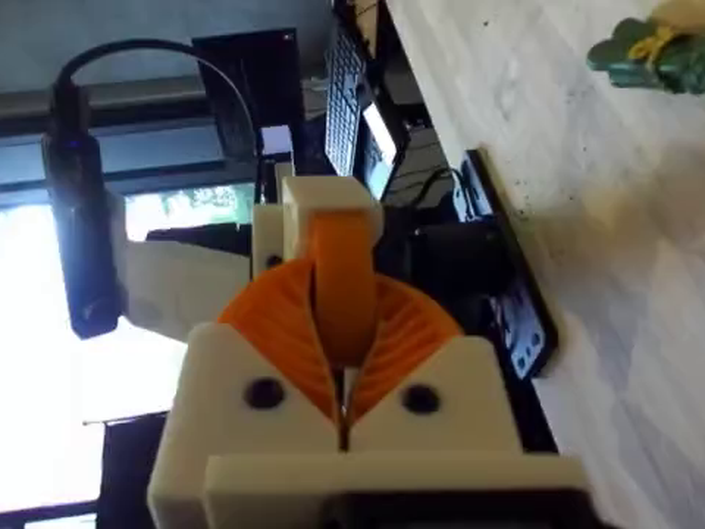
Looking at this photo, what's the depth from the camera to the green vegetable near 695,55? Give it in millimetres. 200 millimetres
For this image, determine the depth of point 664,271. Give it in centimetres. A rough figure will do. 27 centimetres
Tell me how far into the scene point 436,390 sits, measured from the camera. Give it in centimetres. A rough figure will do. 16 centimetres
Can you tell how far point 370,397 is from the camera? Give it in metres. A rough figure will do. 0.16 metres
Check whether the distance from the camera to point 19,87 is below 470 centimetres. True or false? True
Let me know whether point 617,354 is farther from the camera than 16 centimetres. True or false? True
